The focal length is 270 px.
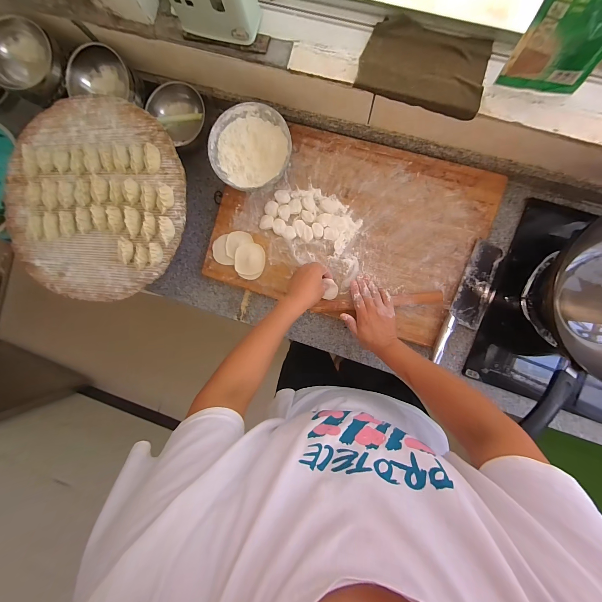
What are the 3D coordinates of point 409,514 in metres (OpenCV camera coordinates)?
(0.094, 0.186, 0.234)

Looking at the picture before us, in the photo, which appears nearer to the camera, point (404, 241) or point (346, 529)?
point (346, 529)

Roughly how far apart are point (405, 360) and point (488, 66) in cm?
51.0

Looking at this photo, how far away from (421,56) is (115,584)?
2.410 ft

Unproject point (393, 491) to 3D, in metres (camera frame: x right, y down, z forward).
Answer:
(0.088, 0.182, 0.257)

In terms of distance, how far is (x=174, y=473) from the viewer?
0.848ft

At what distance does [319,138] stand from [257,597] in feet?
2.298

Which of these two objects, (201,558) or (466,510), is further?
(466,510)

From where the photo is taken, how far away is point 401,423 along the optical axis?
48.2cm

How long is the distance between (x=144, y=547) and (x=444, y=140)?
0.754 metres

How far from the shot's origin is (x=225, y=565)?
19.6 centimetres

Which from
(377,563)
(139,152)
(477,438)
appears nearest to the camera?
(377,563)

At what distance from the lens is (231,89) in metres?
0.596

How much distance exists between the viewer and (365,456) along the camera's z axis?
0.302 metres

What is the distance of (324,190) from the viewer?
602 mm

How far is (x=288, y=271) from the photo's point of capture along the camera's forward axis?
622 mm

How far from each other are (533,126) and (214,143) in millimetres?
578

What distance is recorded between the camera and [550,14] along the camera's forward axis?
1.177 ft

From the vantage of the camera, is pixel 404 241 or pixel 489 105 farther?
pixel 404 241

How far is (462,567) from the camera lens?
0.197 meters

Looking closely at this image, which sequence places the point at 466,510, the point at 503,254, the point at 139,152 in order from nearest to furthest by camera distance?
the point at 466,510 → the point at 139,152 → the point at 503,254

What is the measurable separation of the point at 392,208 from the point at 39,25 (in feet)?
2.565

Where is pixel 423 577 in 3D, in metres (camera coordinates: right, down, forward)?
(0.085, 0.192, 0.187)
